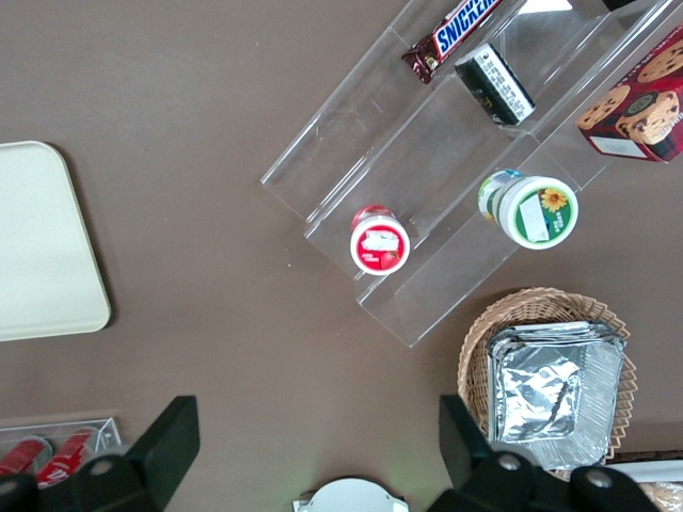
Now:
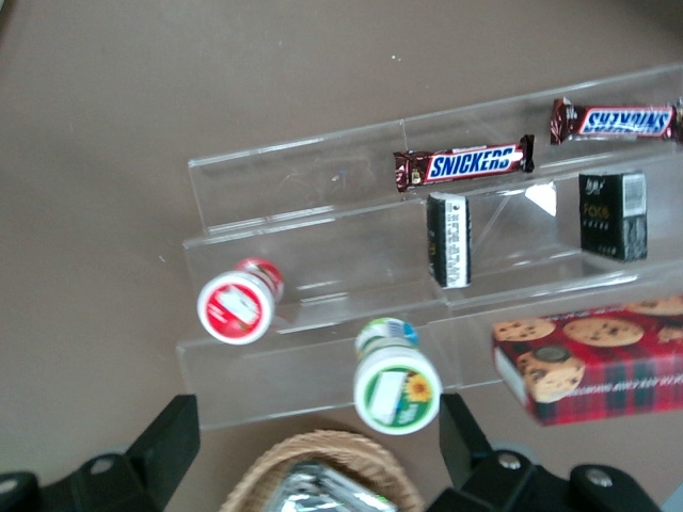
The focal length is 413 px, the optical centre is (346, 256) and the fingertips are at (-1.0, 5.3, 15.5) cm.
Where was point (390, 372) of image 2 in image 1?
[525, 201]
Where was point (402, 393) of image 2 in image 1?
[544, 209]
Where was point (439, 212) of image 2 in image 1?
[475, 70]
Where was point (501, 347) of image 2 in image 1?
[594, 131]
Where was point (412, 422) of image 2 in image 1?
[566, 226]
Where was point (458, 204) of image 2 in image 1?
[485, 52]
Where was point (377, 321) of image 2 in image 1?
[484, 184]
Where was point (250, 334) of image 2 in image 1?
[402, 255]
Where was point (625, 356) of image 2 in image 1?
out of view
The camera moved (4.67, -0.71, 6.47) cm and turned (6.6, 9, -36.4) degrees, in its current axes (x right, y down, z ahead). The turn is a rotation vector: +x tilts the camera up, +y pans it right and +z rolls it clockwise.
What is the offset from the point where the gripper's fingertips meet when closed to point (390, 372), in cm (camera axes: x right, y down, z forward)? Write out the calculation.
In image 1: (525, 201)
Lens distortion: small
Without the rotation = (525, 201) rotated by (-6.6, -9, 36.4) degrees = (440, 339)
Disparity in x = 440 - 390 = 50 px
Pixels from centre = 440 - 346 = 94 px
Depth = (focal length · move right - pixels from centre · move ahead) / disparity = (413 · 4.67 - 94 · 6.47) / 50 = (1928.71 - 608.18) / 50 = 1320.53 / 50 = 26.4 cm
Right of the camera = (x - centre x) · depth / focal length = (390 - 346) · 26.4 / 413 = 2.8 cm
Down from the camera = (y - centre y) · depth / focal length = (372 - 256) · 26.4 / 413 = 7.4 cm
From the fingertips = (right, down, depth) - fingertips = (2.8, 7.4, 26.4) - (-1.0, 5.3, 15.5) = (3.8, 2.1, 10.9) cm
Between the fingers? no
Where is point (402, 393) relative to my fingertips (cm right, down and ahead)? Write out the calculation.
In image 1: (544, 209)
Lens distortion: small
Without the rotation = (544, 209) rotated by (-6.6, -9, 36.4) degrees = (450, 356)
Disparity in x = 450 - 402 = 48 px
Pixels from centre = 450 - 346 = 104 px
Depth = (focal length · move right - pixels from centre · move ahead) / disparity = (413 · 4.67 - 104 · 6.47) / 48 = (1928.71 - 672.88) / 48 = 1255.83 / 48 = 26.2 cm
Right of the camera = (x - centre x) · depth / focal length = (402 - 346) · 26.2 / 413 = 3.6 cm
Down from the camera = (y - centre y) · depth / focal length = (393 - 256) · 26.2 / 413 = 8.7 cm
From the fingertips = (right, down, depth) - fingertips = (3.6, 8.7, 26.2) - (-1.0, 5.3, 15.5) = (4.6, 3.4, 10.7) cm
Between the fingers? no
